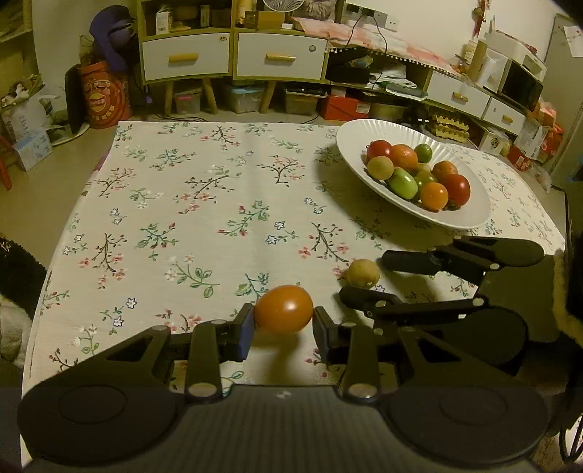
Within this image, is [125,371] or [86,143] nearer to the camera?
[125,371]

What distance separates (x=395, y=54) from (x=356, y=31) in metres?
0.201

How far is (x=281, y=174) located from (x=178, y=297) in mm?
173

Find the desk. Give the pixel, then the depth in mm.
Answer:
[204, 204], 251 mm

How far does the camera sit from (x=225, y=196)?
0.261m

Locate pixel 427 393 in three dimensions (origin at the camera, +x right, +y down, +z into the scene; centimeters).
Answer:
(3.6, 3.6, 5.3)

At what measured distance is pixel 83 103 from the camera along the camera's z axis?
2.933ft

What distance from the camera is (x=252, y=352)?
0.173 metres

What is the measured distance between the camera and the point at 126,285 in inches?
7.49

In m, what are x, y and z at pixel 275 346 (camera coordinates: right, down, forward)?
(-0.005, 0.066, 0.177)

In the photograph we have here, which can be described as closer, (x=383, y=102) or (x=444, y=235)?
(x=444, y=235)

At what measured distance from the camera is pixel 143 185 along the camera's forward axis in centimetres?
26.5

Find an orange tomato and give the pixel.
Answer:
(283,309)

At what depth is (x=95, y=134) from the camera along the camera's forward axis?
0.966 meters

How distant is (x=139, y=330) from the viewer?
16.9 cm

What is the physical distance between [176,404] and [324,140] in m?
0.365

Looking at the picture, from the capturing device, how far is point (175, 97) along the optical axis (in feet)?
3.283

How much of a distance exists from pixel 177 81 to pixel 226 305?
3.808ft

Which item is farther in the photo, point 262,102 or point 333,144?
point 262,102
